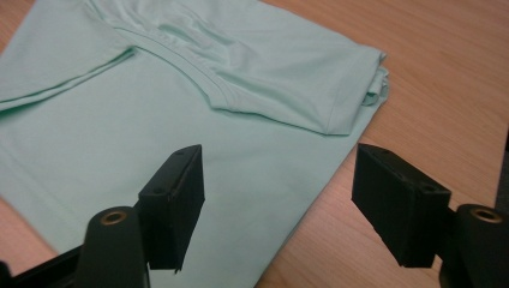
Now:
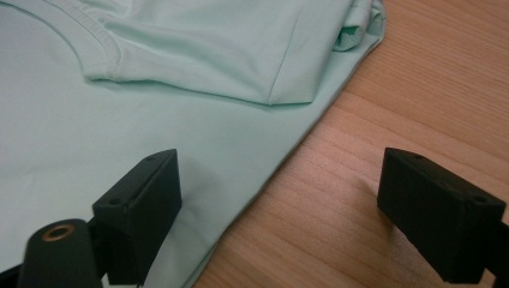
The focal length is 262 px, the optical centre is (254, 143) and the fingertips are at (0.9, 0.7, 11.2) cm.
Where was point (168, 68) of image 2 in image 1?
[265, 107]
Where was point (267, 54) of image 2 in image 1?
[322, 103]
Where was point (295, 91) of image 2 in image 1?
[341, 127]
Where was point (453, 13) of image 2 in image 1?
[426, 93]
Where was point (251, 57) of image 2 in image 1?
[313, 104]
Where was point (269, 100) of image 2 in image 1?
[326, 131]
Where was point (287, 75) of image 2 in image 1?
[336, 117]
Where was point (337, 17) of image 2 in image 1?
[365, 86]
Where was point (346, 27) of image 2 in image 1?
[369, 92]
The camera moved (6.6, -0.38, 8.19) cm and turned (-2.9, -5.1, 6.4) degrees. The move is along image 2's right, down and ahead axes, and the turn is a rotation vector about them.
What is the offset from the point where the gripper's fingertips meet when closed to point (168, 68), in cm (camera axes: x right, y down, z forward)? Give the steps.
Same point in image 1: (265, 107)
Lens distortion: small
Corrected for the turn = (265, 107) rotated by (2.9, 5.1, -6.4) degrees = (284, 91)
Parallax in x = 284 - 168 = 116 px
Pixels from centre = 284 - 254 = 30 px
Depth = (focal length * move right - pixels from centre * move ahead) / parallax = (262 * 6.6 - 30 * 8.19) / 116 = (1729.2 - 245.7) / 116 = 1483.5 / 116 = 12.8 cm
Right of the camera = (x - centre x) * depth / focal length = (168 - 254) * 12.8 / 262 = -4.2 cm
Down from the camera = (y - centre y) * depth / focal length = (68 - 143) * 12.8 / 262 = -3.7 cm
From the fingertips = (right, down, depth) - fingertips = (-4.2, -3.7, 12.8) - (0.9, 0.7, 11.2) = (-5.1, -4.4, 1.6) cm
Between the fingers? no
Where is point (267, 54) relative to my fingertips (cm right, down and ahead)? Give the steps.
Same point in image 1: (322, 103)
Lens distortion: small
Corrected for the turn = (322, 103) rotated by (2.9, 5.1, -6.4) degrees = (342, 79)
Parallax in x = 342 - 267 = 75 px
Pixels from centre = 342 - 254 = 88 px
Depth = (focal length * move right - pixels from centre * move ahead) / parallax = (262 * 6.6 - 88 * 8.19) / 75 = (1729.2 - 720.72) / 75 = 1008.48 / 75 = 13.4 cm
Right of the camera = (x - centre x) * depth / focal length = (267 - 254) * 13.4 / 262 = 0.7 cm
Down from the camera = (y - centre y) * depth / focal length = (54 - 143) * 13.4 / 262 = -4.6 cm
From the fingertips = (right, down, depth) - fingertips = (0.7, -4.6, 13.4) - (0.9, 0.7, 11.2) = (-0.2, -5.3, 2.2) cm
Between the fingers? no
